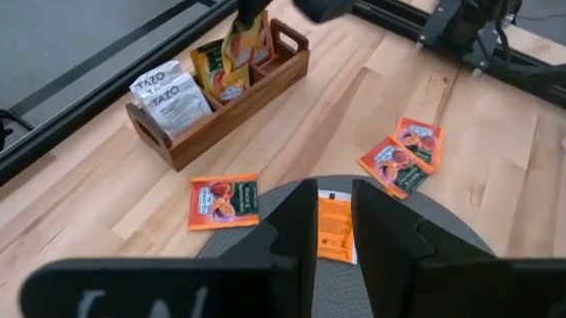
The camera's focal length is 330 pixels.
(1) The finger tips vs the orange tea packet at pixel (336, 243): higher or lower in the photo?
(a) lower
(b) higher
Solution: (b) higher
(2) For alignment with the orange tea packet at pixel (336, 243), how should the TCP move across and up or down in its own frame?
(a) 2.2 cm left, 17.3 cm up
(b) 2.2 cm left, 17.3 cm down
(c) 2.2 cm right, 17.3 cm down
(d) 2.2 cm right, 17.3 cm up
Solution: (c) 2.2 cm right, 17.3 cm down
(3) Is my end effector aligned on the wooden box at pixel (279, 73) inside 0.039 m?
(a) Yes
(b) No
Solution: (b) No
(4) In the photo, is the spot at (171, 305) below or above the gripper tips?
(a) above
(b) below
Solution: (b) below
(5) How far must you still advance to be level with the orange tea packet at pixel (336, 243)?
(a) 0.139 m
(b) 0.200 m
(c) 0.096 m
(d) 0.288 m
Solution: (b) 0.200 m
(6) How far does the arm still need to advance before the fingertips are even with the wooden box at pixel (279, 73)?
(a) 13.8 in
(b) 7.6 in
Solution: (a) 13.8 in
